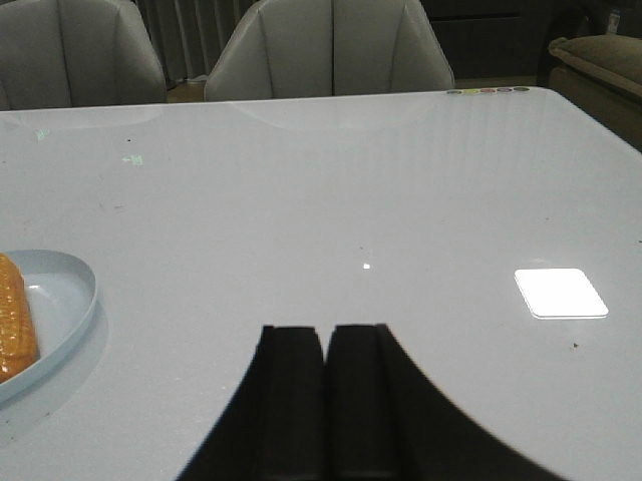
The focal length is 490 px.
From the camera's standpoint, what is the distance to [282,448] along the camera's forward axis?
76mm

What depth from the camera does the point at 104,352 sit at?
353 millimetres

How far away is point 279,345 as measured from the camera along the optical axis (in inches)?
4.06

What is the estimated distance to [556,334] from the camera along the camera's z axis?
347 mm

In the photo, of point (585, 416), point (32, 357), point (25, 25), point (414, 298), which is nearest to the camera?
point (585, 416)

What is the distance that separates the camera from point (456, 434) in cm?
7.6

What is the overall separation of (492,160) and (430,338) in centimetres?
32.7

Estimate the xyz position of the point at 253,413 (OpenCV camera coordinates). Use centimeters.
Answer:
(-1.1, 3.1, 8.3)

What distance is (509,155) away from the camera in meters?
0.611

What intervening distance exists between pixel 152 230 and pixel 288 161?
0.203m

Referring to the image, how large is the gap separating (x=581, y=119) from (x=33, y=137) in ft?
2.625

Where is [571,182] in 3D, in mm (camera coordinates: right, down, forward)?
(275, -50, 540)

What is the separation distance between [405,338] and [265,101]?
0.599m

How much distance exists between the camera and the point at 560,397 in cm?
30.2

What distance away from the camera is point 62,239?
1.603 ft

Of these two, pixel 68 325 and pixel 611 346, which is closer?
pixel 611 346

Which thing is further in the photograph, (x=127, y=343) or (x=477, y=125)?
(x=477, y=125)

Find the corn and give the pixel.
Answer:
[15,321]
